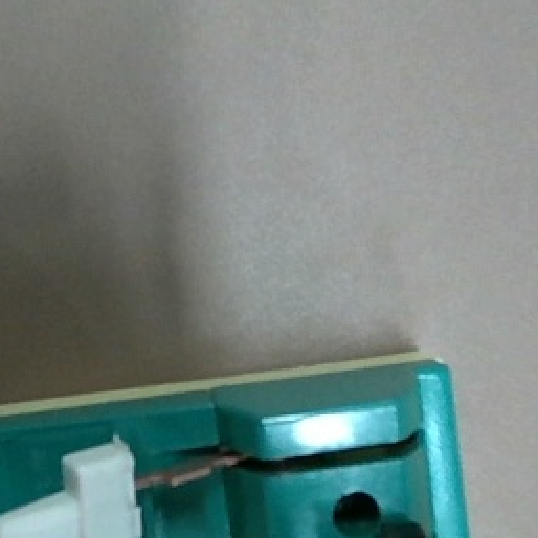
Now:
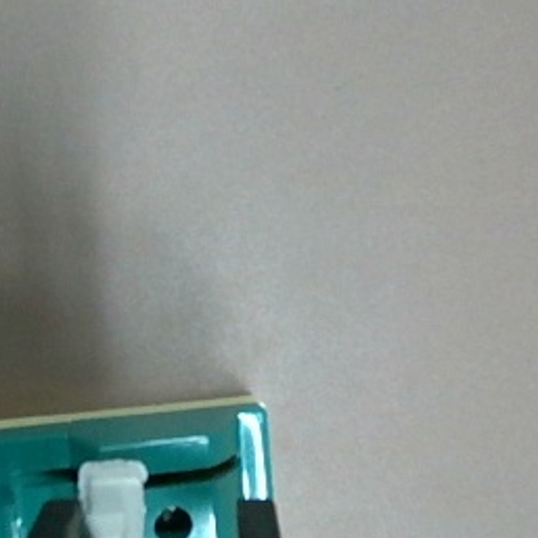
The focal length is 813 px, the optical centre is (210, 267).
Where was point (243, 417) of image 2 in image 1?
[424, 379]
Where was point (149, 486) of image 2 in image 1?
[322, 466]
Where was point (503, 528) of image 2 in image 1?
out of view
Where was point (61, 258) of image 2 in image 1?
[186, 194]
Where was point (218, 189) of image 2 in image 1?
[370, 103]
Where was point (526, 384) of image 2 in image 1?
out of view
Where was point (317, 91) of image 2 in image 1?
out of view
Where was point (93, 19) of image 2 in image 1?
out of view
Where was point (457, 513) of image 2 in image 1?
out of view
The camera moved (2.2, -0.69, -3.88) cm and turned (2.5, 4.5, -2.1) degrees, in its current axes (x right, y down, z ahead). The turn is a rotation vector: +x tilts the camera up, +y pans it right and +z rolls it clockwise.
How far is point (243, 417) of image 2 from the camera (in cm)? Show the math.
Match in image 1: (424, 379)
Lens distortion: small
Without the rotation = (424, 379) rotated by (-2.5, -4.5, 2.1) degrees = (353, 420)
Parallax in x = 353 − 243 = 110 px
Pixels from centre = 353 − 210 = 143 px
Depth = (focal length × move right − pixels from centre × move ahead) ÷ parallax = (813 × 2.2 − 143 × (-3.88)) ÷ 110 = (1788.6 − (-554.84)) ÷ 110 = 2343.44 ÷ 110 = 21.3 cm
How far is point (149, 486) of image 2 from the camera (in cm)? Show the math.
Match in image 1: (322, 466)
Lens distortion: small
Without the rotation = (322, 466) rotated by (-2.5, -4.5, 2.1) degrees = (250, 505)
Parallax in x = 250 − 149 = 101 px
Pixels from centre = 250 − 210 = 40 px
Depth = (focal length × move right − pixels from centre × move ahead) ÷ parallax = (813 × 2.2 − 40 × (-3.88)) ÷ 101 = (1788.6 − (-155.2)) ÷ 101 = 1943.8 ÷ 101 = 19.2 cm
